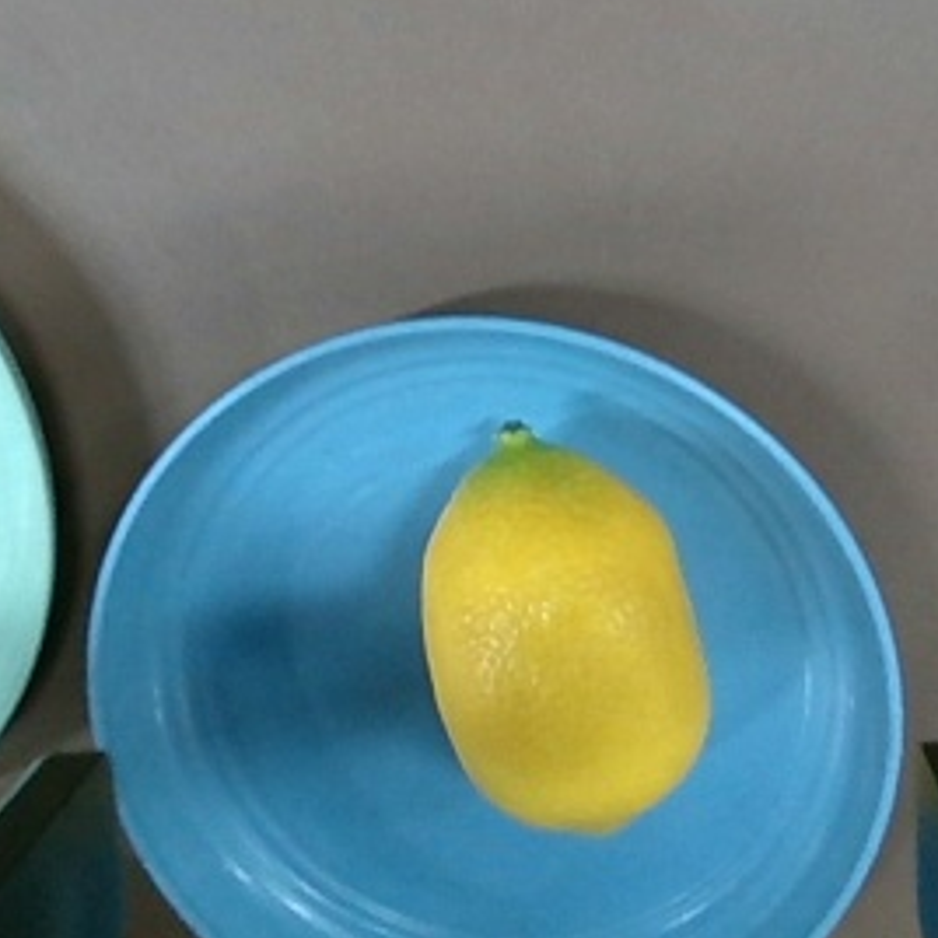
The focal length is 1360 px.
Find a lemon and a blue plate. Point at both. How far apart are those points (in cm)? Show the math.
Lemon: at (568, 628), depth ≈ 27.3 cm
Blue plate: at (253, 652), depth ≈ 33.4 cm
Gap across the image ≈ 8.3 cm
Depth gap = 33.4 - 27.3 = 6.1 cm
Distance = √(gap across the image² + depth gap²) = √(8.3² + 6.1²) = 10.3 cm
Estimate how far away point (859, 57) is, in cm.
30.9
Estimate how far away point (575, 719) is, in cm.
27.4
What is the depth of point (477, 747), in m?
0.276
